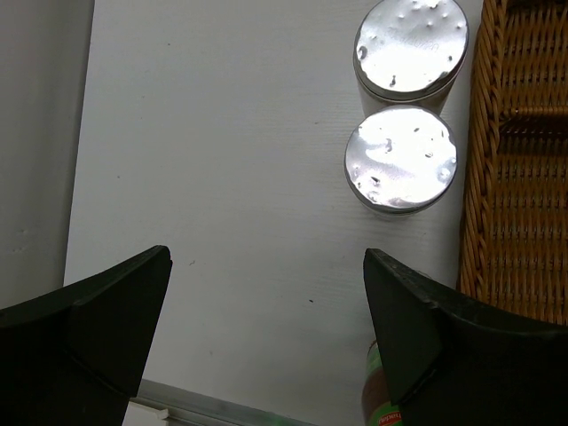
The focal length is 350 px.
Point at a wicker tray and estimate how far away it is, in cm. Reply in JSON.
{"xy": [513, 259], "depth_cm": 28.7}
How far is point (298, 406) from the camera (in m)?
0.341
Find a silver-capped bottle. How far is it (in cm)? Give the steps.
Position in the image: (411, 42)
Edge pixels: (353, 58), (463, 58)
Apparent span = 463 - 353 = 110 px
Actual span ≈ 5.6 cm
Depth = focal length · actual span / apparent span = 350 · 5.6 / 110 = 17.8 cm
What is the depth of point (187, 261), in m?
0.385
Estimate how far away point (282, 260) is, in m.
0.352
